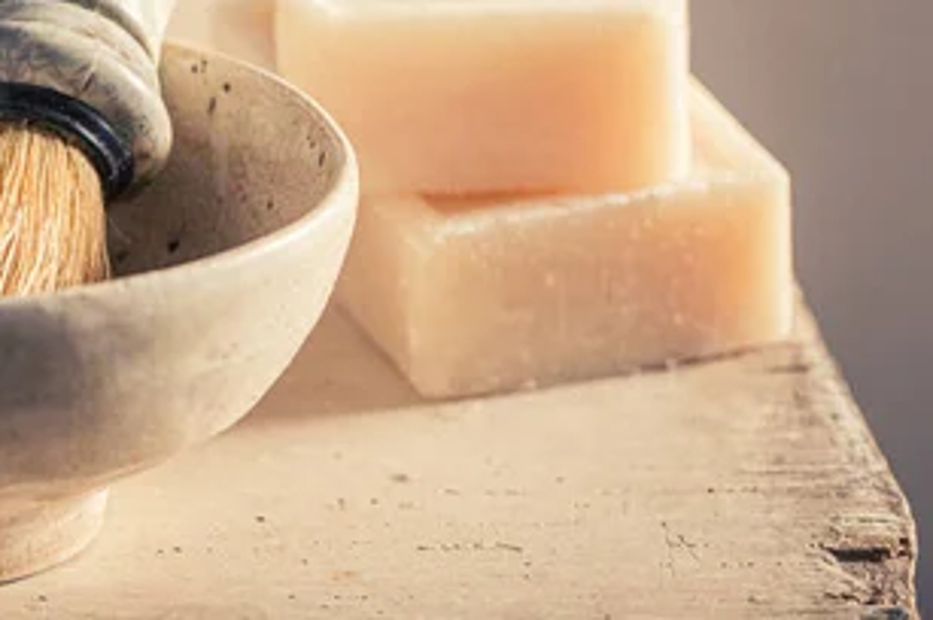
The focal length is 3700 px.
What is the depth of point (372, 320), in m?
0.65
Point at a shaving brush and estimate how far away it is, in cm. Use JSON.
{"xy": [44, 65], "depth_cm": 56.5}
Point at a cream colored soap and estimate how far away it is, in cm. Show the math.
Location: (581, 275)
Edges: (351, 311), (788, 238)
Size in pixels = √((788 − 351)² + (311 − 238)²) = 443 px
Real size ≈ 7.6 cm
Distance from the camera = focal length × real size ÷ size in pixels = 3700 × 7.6 ÷ 443 = 63.5 cm
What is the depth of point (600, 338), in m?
0.64
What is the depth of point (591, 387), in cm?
63.3
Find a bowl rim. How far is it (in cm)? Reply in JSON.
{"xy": [113, 290], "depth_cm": 50.5}
